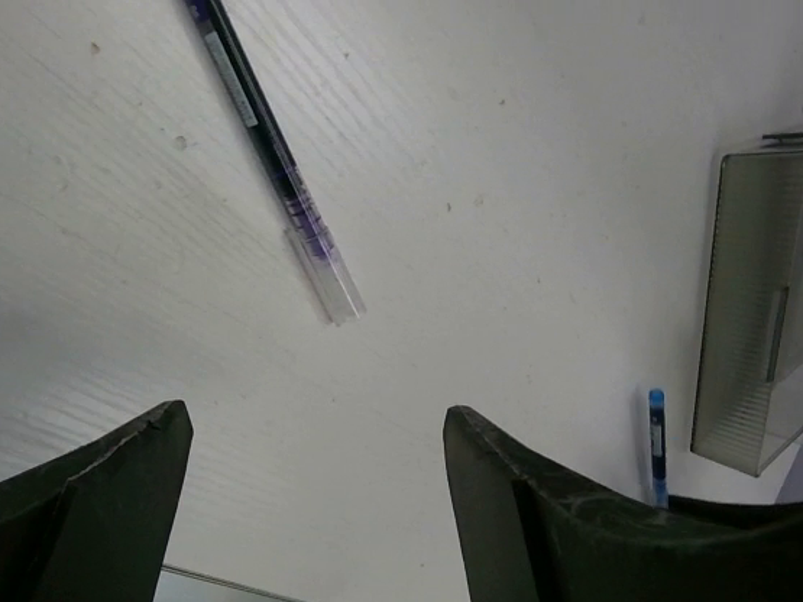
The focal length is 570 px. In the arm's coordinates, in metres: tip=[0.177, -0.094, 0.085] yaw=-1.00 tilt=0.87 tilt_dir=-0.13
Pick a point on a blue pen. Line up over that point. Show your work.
Blue pen: pixel (656, 397)
Where the gripper would land: (202, 358)
Offset right in the picture ≈ 0.330 m
Offset up in the picture ≈ -0.081 m
Picture right, in the arm's axes = (cos(yaw), sin(yaw)) = (cos(-1.00), sin(-1.00)) = (0.540, -0.841)
Picture up, in the arm's axes = (-sin(yaw), cos(yaw)) = (0.841, 0.540)
Move = offset right * picture right + offset up * picture up = 0.330 * (0.540, -0.841) + (-0.081) * (0.841, 0.540) = (0.110, -0.321) m
Goal = tip + move = (0.177, -0.094) + (0.110, -0.321) = (0.287, -0.415) m
Length of the move = sqrt(0.110^2 + (-0.321)^2) = 0.339 m
Lined up before moving (within 0.02 m)? 0.339 >= 0.02, so no
